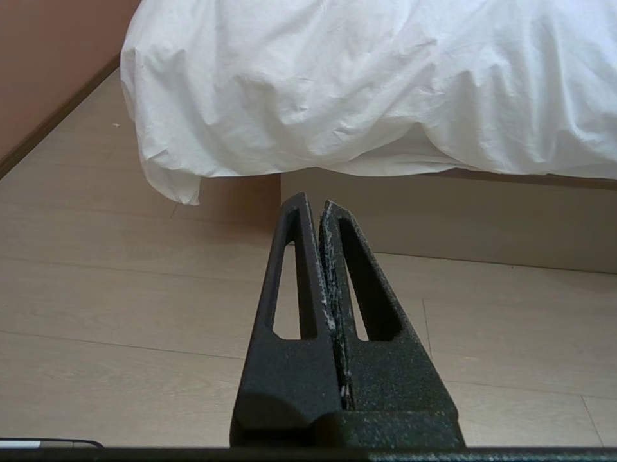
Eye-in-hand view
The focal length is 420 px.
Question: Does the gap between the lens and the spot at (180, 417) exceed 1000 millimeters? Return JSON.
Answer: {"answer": false}

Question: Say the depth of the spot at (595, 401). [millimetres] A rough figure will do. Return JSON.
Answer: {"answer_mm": 803}

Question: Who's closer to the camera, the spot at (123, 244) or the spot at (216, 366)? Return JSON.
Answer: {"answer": "spot at (216, 366)"}

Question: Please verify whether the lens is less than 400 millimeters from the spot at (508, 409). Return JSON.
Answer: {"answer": false}

